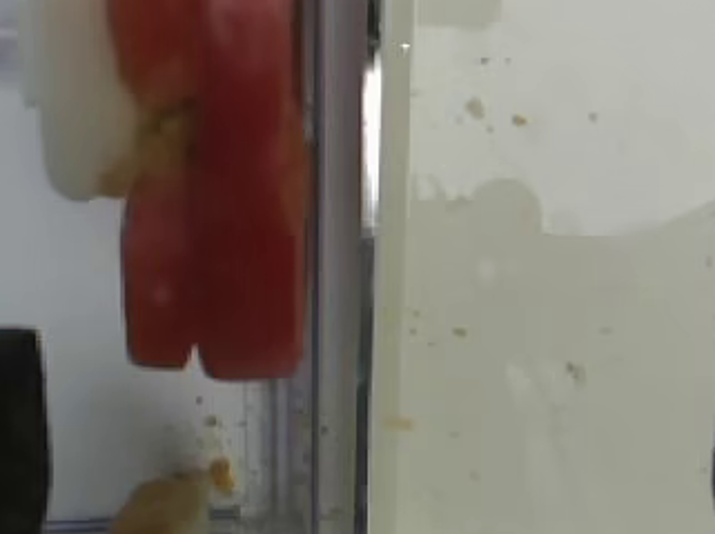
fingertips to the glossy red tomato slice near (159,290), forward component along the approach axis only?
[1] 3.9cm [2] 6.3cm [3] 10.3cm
1
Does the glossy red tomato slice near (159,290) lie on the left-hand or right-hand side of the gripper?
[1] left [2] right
1
